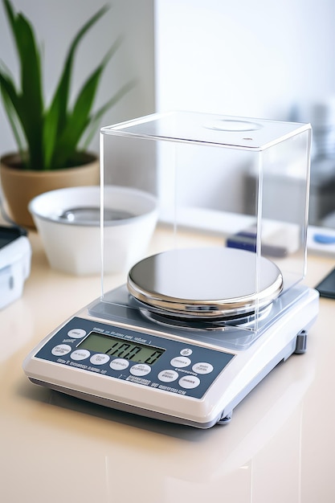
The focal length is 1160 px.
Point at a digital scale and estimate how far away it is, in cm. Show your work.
Location: (194, 291)
Endpoints: (129, 411), (283, 124)
Apparent size = sqrt((283 - 129)**2 + (411 - 124)**2) = 326 px
Real size ~ 26.6 cm
Depth = focal length * real size / apparent size = 1160 * 26.6 / 326 = 94.7 cm
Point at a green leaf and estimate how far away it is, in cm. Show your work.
Location: (63, 92)
Endpoints: (47, 163), (102, 7)
Apparent size = sqrt((102 - 47)**2 + (163 - 7)**2) = 165 px
Real size ~ 18.4 cm
Depth = focal length * real size / apparent size = 1160 * 18.4 / 165 = 129.4 cm
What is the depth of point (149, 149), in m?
1.342
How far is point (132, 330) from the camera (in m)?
0.949
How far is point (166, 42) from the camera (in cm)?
135.5
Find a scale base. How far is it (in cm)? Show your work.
Location: (199, 346)
Endpoints: (26, 370), (305, 349)
Apparent size = sqrt((305 - 26)**2 + (370 - 349)**2) = 280 px
Real size ~ 22.1 cm
Depth = focal length * real size / apparent size = 1160 * 22.1 / 280 = 91.6 cm
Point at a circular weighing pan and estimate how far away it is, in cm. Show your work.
Location: (205, 282)
Endpoints: (128, 282), (282, 282)
Apparent size = 282 - 128 = 154 px
Real size ~ 12.9 cm
Depth = focal length * real size / apparent size = 1160 * 12.9 / 154 = 97.2 cm
